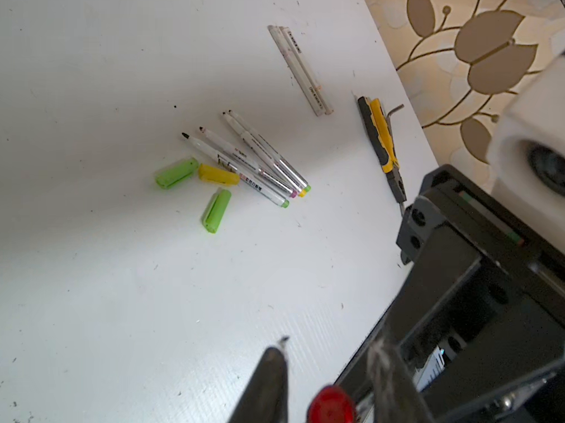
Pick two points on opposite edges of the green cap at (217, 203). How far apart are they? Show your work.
Actual size ≈ 4.3 cm
Opposite edges: (207, 231), (224, 188)
Apparent size = √((224 - 207)² + (231 - 188)²) = 46 px
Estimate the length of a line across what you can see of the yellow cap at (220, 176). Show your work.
Actual size ≈ 4.1 cm
Opposite edges: (198, 170), (238, 182)
Apparent size = √((238 - 198)² + (182 - 170)²) = 42 px
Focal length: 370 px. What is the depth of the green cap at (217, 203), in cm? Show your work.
Depth = focal length · actual size / apparent size = 370 · 4.3 / 46 = 34.6 cm
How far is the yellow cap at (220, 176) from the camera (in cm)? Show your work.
Depth = focal length · actual size / apparent size = 370 · 4.1 / 42 = 36.1 cm
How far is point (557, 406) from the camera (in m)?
0.142
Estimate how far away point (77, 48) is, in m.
0.320
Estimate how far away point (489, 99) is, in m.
0.766
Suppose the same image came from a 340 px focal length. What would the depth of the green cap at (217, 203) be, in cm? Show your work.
Depth = focal length · actual size / apparent size = 340 · 4.3 / 46 = 31.8 cm
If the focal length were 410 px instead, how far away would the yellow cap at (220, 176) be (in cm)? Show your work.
Depth = focal length · actual size / apparent size = 410 · 4.1 / 42 = 40.0 cm
